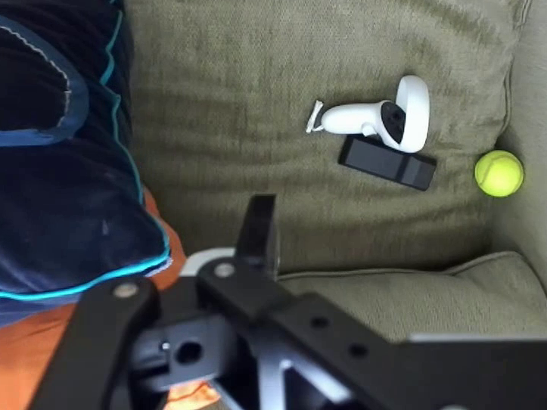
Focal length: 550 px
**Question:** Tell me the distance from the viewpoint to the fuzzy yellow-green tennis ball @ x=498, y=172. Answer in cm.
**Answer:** ~74.1 cm

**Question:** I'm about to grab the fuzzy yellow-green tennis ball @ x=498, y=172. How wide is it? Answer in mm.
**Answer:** ~62 mm

